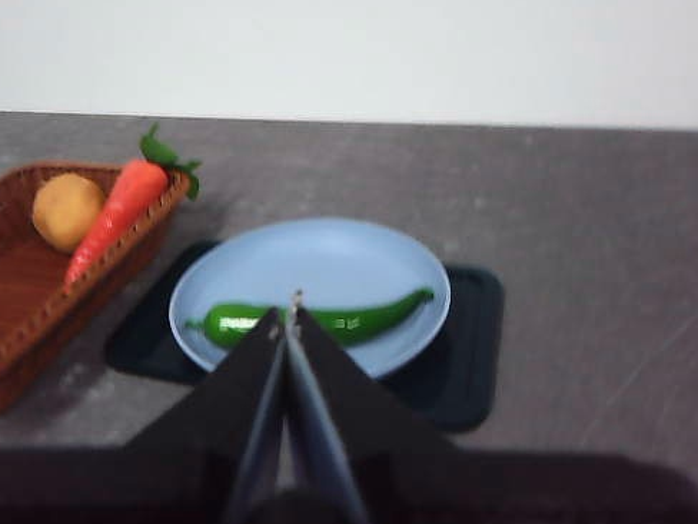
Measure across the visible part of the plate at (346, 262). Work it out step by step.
Physical size ≈ 19.8 cm
Opposite edges: (174, 289), (450, 301)
Size in the image = sqrt((450 - 174)^2 + (301 - 289)^2) = 276 px
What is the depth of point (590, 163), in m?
0.638
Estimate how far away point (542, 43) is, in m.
0.689
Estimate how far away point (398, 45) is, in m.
0.739
